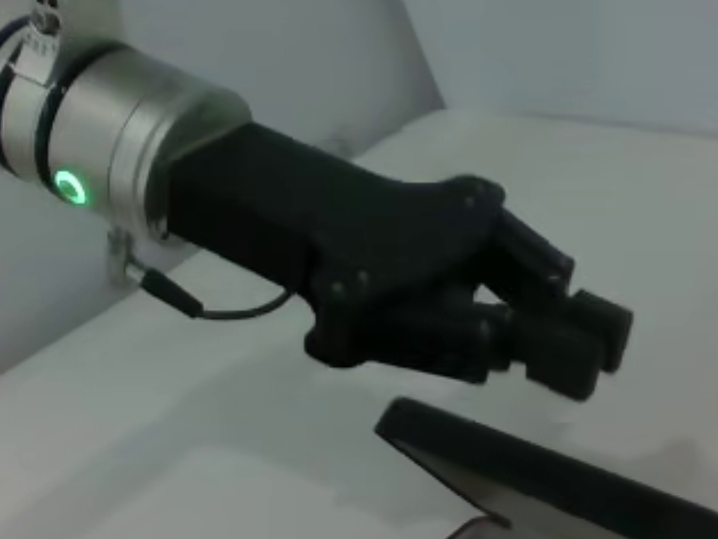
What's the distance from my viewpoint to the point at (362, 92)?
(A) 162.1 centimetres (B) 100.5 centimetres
B
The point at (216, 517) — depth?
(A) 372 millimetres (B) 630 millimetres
B
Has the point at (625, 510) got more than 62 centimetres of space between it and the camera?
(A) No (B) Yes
A
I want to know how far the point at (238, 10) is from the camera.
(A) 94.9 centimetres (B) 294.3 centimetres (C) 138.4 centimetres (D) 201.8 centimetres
A
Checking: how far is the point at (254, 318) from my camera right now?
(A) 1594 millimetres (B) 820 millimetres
B
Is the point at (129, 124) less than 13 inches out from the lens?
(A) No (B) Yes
A
